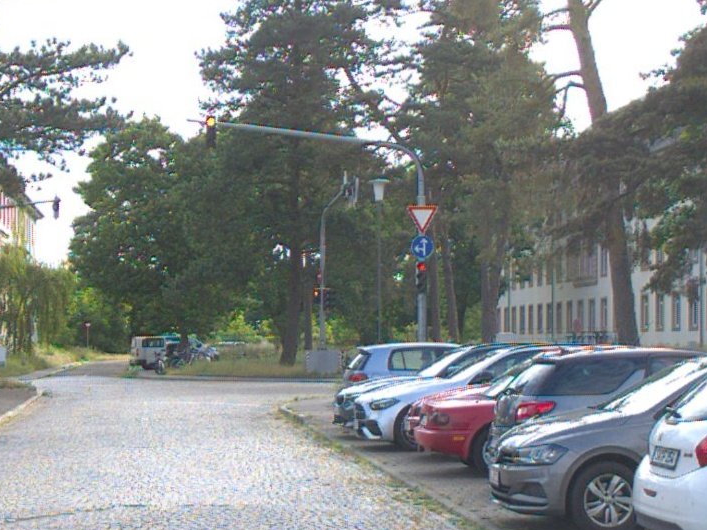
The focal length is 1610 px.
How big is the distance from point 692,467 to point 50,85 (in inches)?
1659

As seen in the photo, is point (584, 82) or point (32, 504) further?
point (584, 82)

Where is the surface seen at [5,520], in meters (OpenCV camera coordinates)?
(-3.01, 2.11, 13.73)

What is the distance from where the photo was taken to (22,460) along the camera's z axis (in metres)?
20.6

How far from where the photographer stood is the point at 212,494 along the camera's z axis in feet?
53.0

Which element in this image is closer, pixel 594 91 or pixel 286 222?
pixel 594 91

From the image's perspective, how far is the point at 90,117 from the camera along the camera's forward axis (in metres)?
51.5

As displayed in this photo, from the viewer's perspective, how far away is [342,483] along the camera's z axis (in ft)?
58.0

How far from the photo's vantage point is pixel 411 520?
1428 centimetres

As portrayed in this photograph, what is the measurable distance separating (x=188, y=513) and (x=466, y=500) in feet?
10.7

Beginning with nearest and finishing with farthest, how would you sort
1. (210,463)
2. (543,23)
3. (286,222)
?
1. (210,463)
2. (543,23)
3. (286,222)

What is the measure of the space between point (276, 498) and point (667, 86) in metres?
16.3

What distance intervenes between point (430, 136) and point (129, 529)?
51.3 meters

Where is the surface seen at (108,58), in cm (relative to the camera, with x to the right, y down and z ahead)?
(-737, -592, 4845)

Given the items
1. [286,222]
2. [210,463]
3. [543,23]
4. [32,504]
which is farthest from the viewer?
[286,222]

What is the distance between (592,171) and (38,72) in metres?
23.3

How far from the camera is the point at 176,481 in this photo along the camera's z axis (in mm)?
17434

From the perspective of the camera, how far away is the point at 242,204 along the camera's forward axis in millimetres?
69494

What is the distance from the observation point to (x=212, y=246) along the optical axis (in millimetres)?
71889

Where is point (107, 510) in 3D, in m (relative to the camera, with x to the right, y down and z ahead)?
(-2.22, 2.12, 14.42)

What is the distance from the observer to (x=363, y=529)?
13.3m

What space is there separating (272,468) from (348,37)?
49.9 metres
